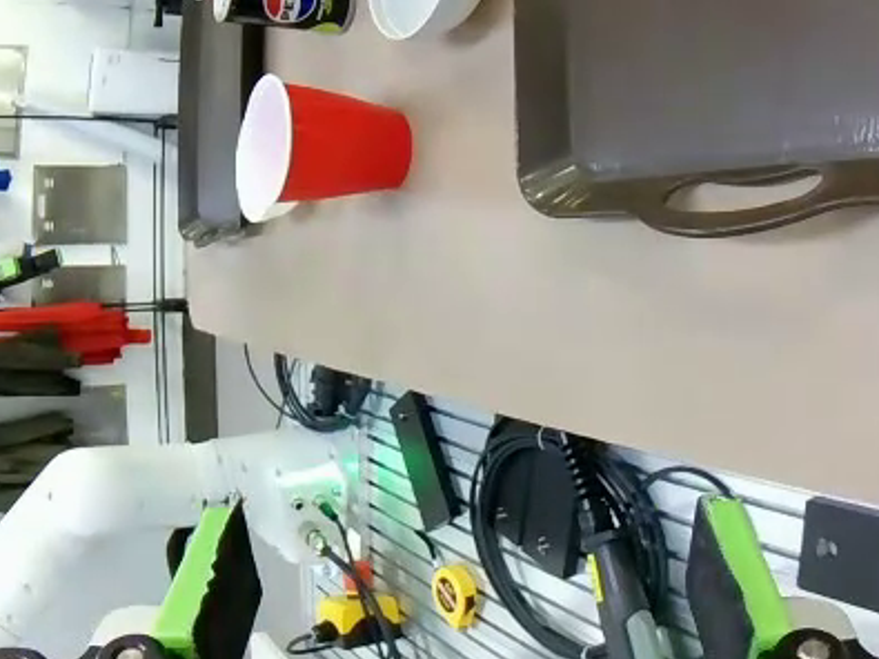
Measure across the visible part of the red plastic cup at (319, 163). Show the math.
Actual span ≈ 12.8 cm
Endpoints: (239, 142), (398, 185)
Span in the image = √((398 − 239)² + (185 − 142)²) = 165 px
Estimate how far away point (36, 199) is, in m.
3.585
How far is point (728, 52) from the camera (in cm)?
35.0
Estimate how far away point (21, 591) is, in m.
0.820
